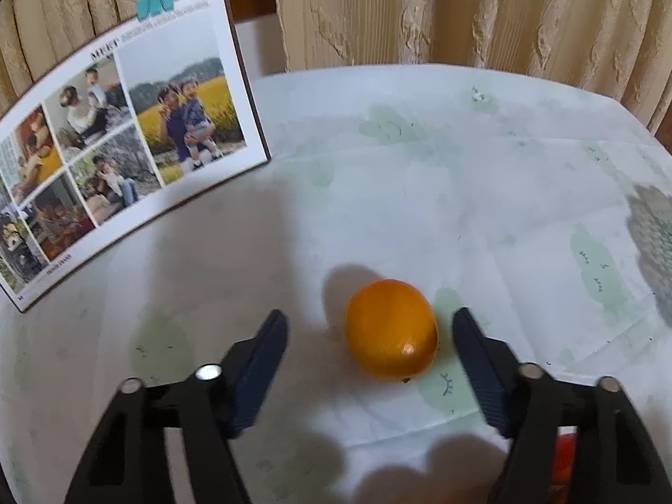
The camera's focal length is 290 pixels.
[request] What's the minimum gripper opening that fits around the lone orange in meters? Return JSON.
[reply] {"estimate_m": 0.038}
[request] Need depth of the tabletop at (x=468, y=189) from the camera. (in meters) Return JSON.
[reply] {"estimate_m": 0.193}
